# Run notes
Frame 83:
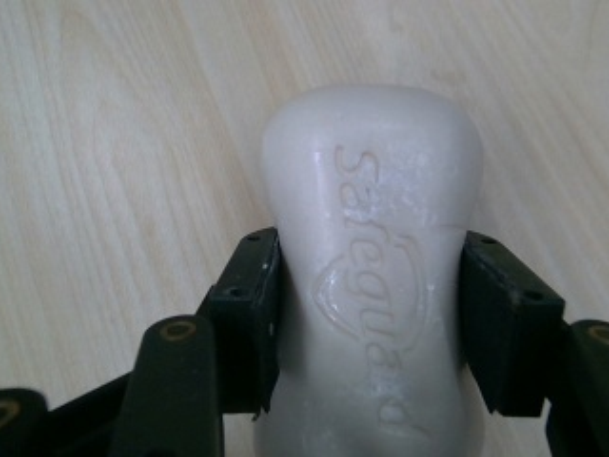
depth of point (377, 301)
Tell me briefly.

7.0cm.

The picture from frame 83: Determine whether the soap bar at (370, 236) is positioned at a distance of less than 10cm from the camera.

yep

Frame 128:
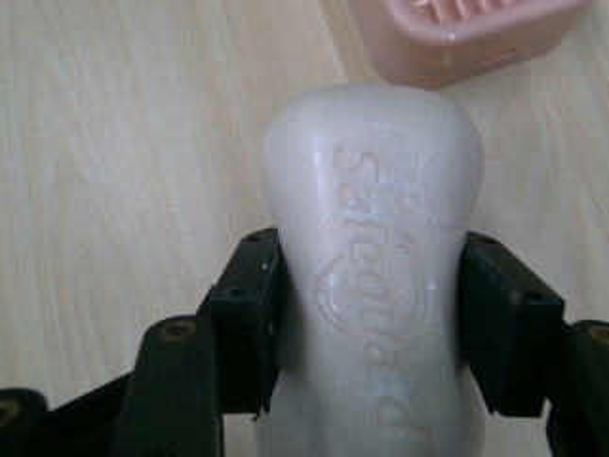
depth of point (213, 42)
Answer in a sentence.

Point (213, 42) sits about 17.2cm away.

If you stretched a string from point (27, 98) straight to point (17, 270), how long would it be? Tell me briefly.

Close to 7.0cm.

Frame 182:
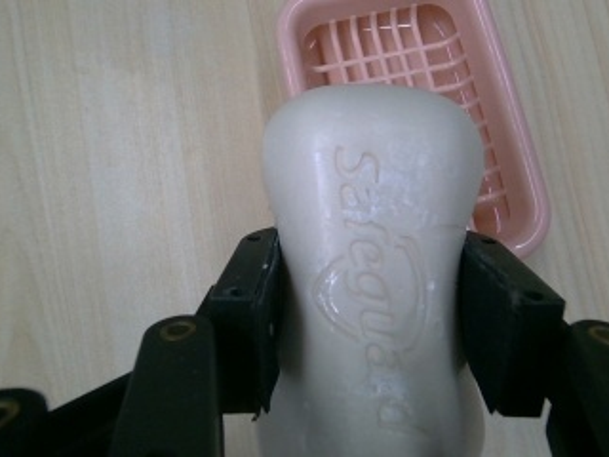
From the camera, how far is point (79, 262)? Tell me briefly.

Somewhere near 18.3cm.

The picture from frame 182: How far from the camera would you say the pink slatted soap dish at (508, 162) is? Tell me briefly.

Depth: 15.1cm.

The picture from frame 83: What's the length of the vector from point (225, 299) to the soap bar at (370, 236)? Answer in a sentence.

I get 2.7cm.

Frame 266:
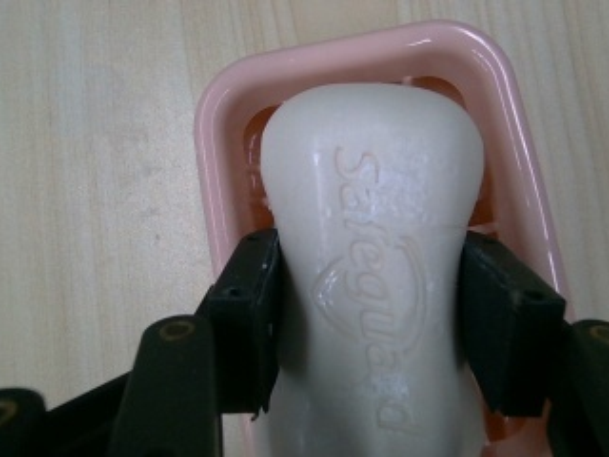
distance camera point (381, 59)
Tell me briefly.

Depth: 10.6cm.

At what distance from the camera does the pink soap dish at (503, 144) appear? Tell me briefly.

Approximately 10.0cm.

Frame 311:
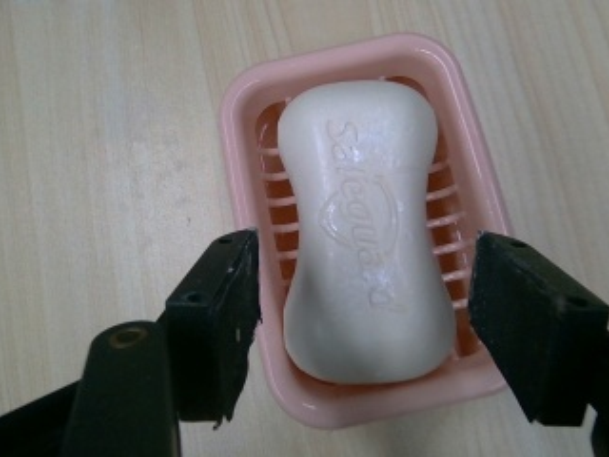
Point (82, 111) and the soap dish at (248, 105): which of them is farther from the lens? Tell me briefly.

Point (82, 111).

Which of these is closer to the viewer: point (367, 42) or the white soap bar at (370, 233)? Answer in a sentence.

The white soap bar at (370, 233) is nearer the lens.

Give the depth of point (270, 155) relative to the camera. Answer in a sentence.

Point (270, 155) sits about 14.0cm away.

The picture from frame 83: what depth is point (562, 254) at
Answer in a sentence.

The camera is 14.0cm from point (562, 254).

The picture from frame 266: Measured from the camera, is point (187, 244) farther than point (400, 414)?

yep

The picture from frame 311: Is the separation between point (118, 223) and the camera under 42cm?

yep

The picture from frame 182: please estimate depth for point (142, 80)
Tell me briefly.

Estimated at 19.4cm.

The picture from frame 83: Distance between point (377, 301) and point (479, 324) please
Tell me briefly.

Close to 2.0cm.

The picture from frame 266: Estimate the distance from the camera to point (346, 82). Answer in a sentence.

The camera is 10.9cm from point (346, 82).

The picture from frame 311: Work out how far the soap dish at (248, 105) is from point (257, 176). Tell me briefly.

Around 2.5cm, point to point.

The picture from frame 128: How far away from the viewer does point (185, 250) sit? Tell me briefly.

Roughly 16.3cm.

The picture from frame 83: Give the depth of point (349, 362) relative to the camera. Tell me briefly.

About 6.9cm.

